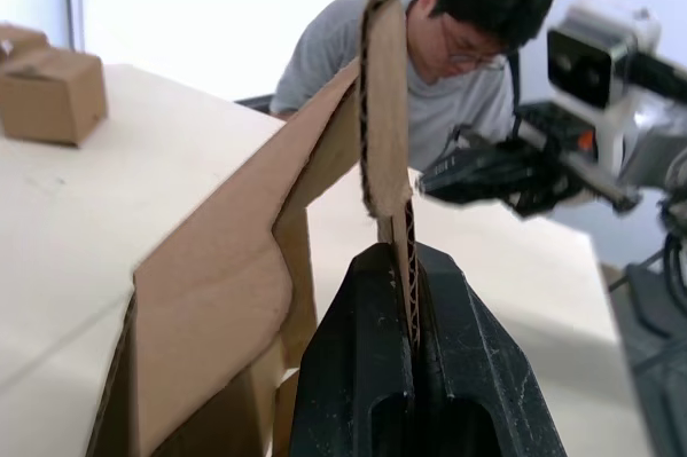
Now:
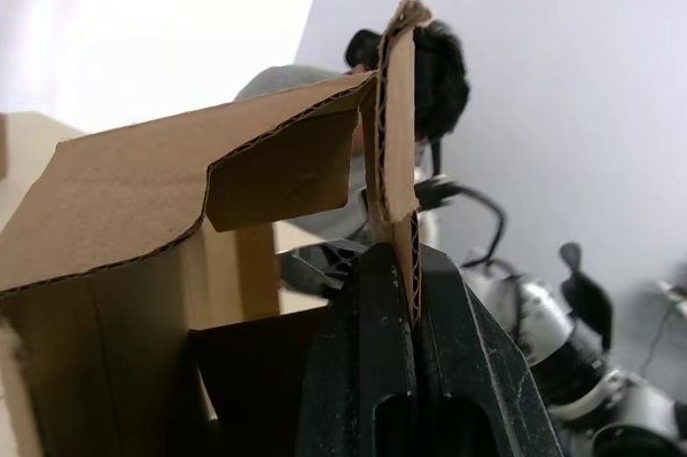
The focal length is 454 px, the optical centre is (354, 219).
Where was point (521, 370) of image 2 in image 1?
on the gripper
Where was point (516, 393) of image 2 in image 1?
on the gripper
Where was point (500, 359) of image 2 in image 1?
on the gripper
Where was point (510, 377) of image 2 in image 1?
on the gripper
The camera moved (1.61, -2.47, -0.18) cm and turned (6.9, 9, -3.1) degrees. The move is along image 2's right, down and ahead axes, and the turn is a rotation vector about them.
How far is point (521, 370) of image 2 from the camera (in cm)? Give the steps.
Match in image 1: it moves with the camera, so can't triangulate
Depth ≈ 6.4 cm
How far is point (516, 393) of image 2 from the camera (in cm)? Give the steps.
Match in image 1: it moves with the camera, so can't triangulate
Depth ≈ 6.1 cm
